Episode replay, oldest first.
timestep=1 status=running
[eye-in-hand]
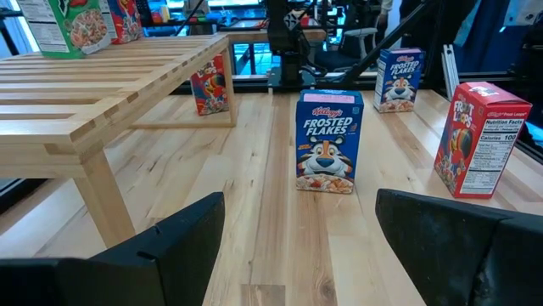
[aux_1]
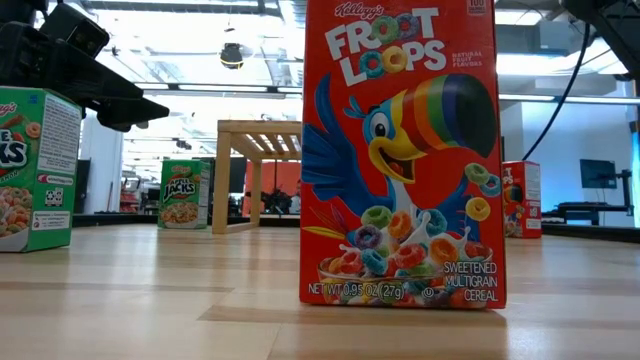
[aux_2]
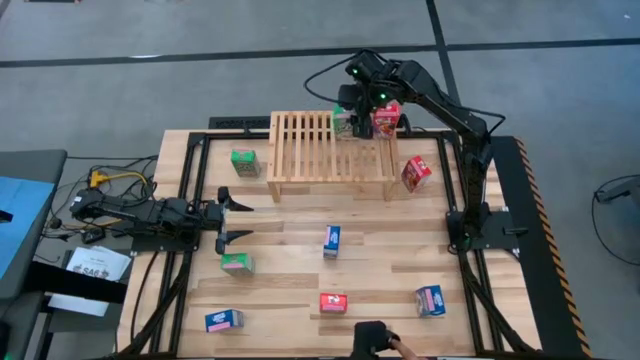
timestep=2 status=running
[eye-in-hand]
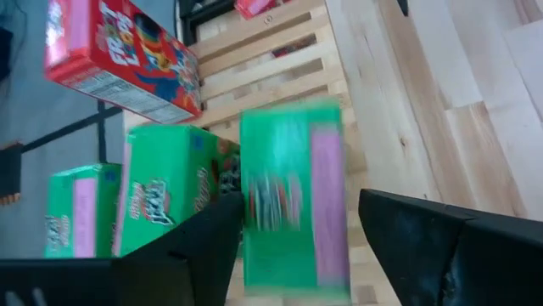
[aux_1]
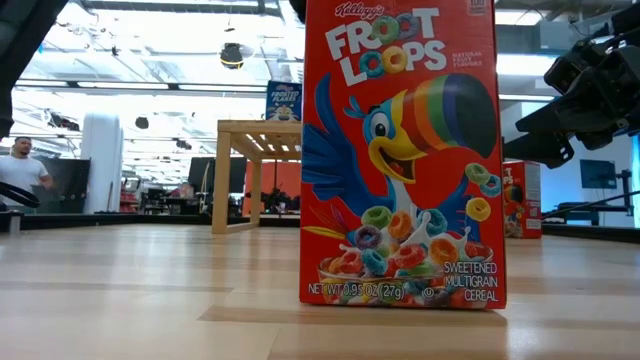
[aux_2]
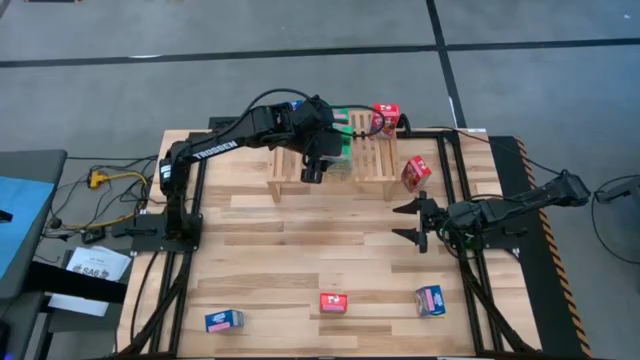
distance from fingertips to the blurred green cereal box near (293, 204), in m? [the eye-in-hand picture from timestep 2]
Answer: 0.003 m.
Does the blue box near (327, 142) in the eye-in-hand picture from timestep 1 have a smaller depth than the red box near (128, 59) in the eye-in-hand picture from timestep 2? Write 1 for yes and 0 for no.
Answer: 0
